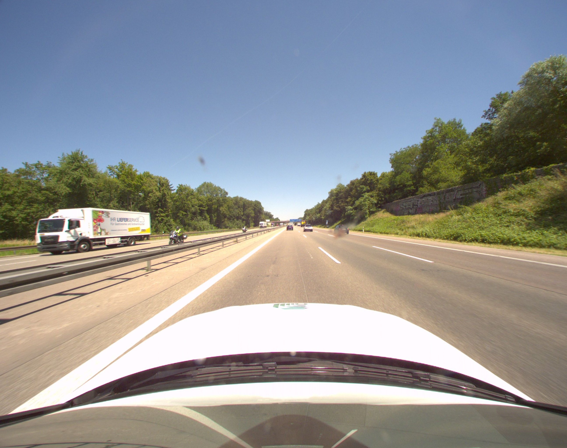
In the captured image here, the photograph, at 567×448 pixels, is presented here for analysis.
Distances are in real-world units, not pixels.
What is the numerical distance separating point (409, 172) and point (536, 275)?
44.7 m

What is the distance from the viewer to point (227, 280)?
599cm

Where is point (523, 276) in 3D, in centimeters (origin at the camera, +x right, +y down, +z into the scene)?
(663, 149, 596)

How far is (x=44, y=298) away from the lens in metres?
4.65

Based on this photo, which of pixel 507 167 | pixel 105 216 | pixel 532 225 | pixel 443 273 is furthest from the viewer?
pixel 507 167

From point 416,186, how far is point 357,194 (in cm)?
1753

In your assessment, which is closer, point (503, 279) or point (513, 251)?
point (503, 279)

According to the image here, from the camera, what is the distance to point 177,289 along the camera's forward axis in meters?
5.15

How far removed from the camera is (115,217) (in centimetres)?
2027

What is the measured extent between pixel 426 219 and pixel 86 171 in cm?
5952

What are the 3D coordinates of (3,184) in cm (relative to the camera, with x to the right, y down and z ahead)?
(-5362, -720, 4009)

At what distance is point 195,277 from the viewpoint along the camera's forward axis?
6318 mm

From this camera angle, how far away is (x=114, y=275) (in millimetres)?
6716

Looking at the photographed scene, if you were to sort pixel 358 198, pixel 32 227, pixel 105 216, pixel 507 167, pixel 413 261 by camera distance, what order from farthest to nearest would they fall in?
pixel 358 198 → pixel 32 227 → pixel 507 167 → pixel 105 216 → pixel 413 261

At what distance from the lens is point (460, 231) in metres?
18.3

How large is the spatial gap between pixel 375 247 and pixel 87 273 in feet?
43.9

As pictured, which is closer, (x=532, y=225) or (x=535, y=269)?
(x=535, y=269)

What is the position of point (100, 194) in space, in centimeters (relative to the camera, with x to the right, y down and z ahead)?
(-5065, -763, 5741)

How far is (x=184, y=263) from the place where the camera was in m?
8.84

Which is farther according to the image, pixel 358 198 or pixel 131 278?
pixel 358 198

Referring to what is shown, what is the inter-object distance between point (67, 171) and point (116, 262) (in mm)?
49669

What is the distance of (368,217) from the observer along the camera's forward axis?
172 ft

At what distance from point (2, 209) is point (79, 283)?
56.5 meters
